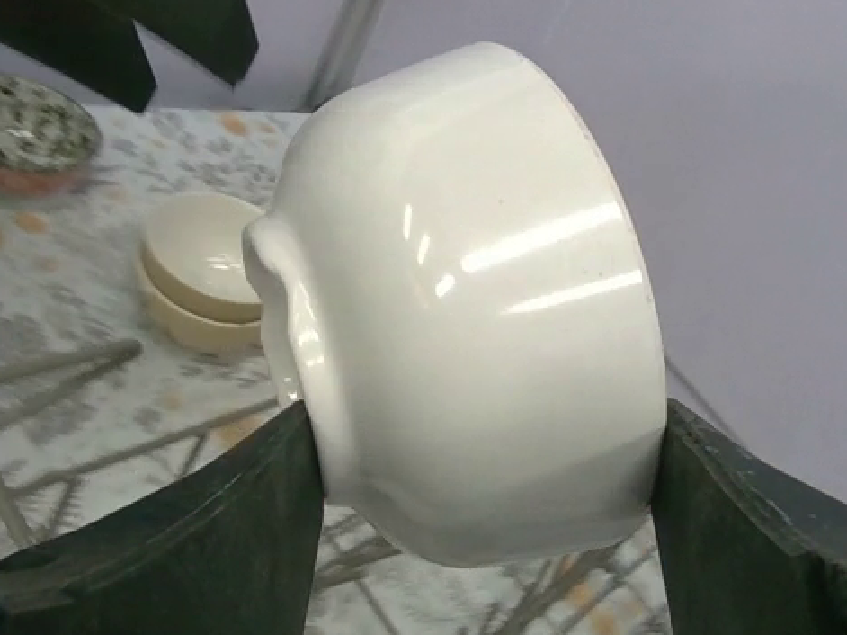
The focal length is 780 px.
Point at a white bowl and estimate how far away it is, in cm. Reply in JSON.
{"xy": [464, 344], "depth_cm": 11.8}
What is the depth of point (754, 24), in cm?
63.4
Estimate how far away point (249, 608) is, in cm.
10.0
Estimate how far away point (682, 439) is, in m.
0.121
